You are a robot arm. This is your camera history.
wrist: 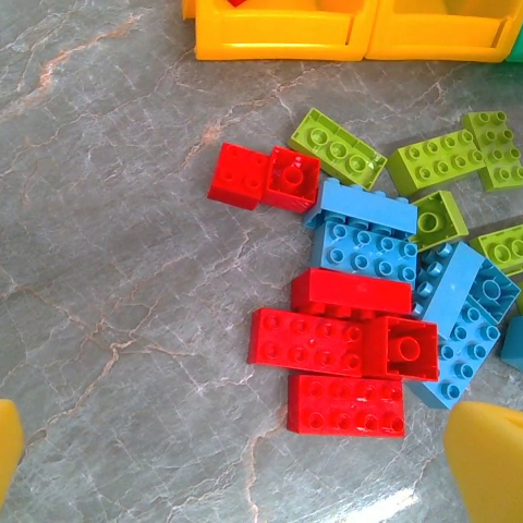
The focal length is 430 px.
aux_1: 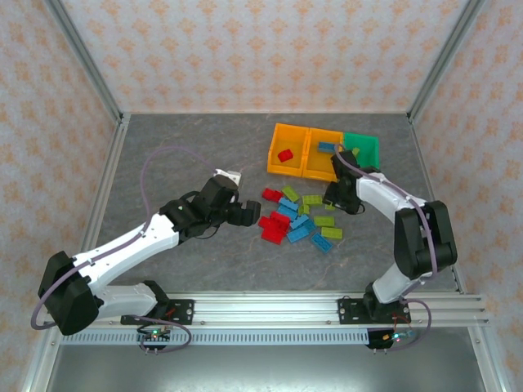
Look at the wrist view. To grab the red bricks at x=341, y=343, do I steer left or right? Right.
